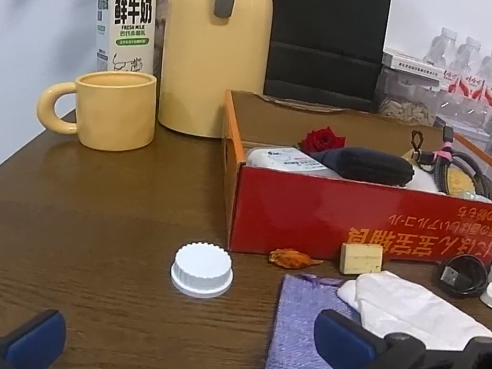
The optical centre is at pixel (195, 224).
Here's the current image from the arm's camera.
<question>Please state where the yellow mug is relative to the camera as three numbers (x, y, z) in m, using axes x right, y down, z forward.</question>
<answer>(-0.082, -0.116, 0.413)</answer>
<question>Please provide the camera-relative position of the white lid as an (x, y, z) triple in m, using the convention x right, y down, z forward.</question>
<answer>(0.008, 0.034, 0.245)</answer>
